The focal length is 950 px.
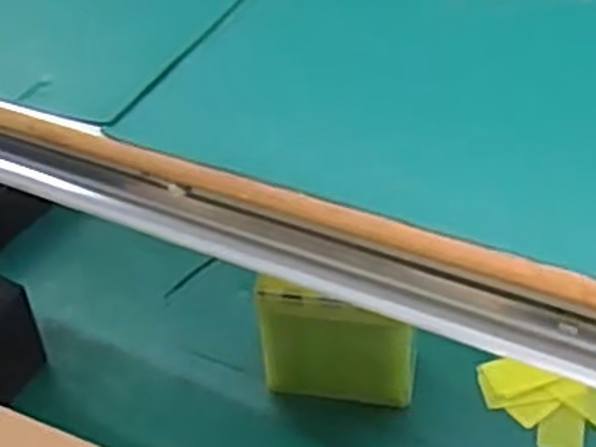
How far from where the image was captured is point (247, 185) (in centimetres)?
50.2

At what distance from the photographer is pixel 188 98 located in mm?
589

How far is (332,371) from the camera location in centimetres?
87.7

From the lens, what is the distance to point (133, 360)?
3.205 ft

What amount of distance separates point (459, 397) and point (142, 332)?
12.92 inches

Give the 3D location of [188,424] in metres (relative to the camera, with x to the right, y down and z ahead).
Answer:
(-0.106, 0.191, 0.918)

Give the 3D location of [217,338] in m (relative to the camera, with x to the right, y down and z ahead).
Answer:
(-0.083, 0.118, 0.986)

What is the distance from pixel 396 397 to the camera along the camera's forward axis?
0.907 m

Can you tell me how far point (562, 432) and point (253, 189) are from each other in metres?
0.497

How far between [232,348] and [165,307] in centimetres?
8.8

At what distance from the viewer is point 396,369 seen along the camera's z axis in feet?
2.945

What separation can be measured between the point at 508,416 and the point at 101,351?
40.7cm

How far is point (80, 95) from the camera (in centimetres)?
56.5

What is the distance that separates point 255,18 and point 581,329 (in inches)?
11.62

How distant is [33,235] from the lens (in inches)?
45.68

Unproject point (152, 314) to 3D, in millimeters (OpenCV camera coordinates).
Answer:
(-154, 96, 1004)

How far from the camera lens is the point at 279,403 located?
93.8 centimetres

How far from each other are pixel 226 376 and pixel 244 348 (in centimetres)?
3.5
